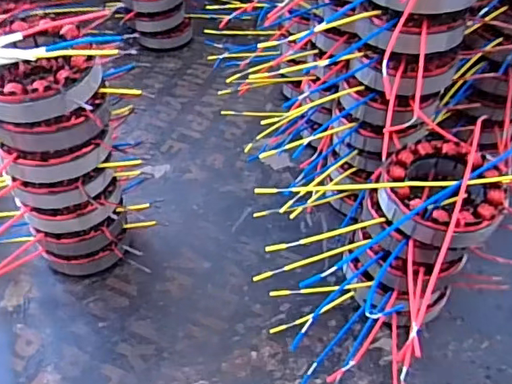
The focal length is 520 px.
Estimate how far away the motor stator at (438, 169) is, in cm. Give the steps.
Endpoints: (376, 195), (508, 196)
Real size ~ 9.7 cm
Size in pixels = sqrt((508 - 376)**2 + (196 - 195)**2) = 132 px
Distance = focal length * real size / size in pixels = 520 * 9.7 / 132 = 38.2 cm
